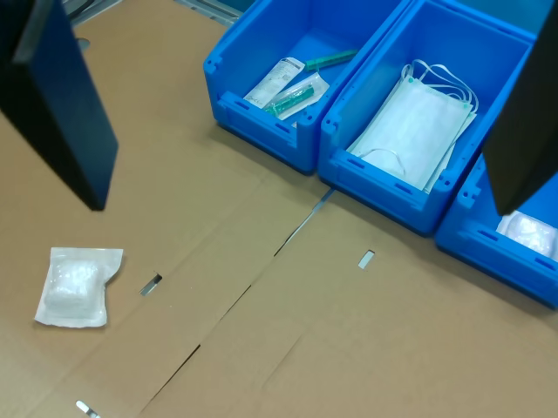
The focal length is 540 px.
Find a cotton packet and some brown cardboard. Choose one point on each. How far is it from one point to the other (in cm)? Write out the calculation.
Cotton packet: pixel (80, 272), depth ≈ 51.6 cm
Brown cardboard: pixel (202, 206), depth ≈ 61.7 cm
Gap across the image ≈ 11.8 cm
Depth gap = 61.7 − 51.6 = 10.1 cm
Distance = √(gap across the image² + depth gap²) = √(11.8² + 10.1²) = 15.5 cm
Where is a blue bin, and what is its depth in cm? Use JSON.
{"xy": [301, 30], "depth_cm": 75.7}
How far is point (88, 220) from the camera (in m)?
0.59
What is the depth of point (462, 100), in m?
0.71
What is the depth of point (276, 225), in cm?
61.1
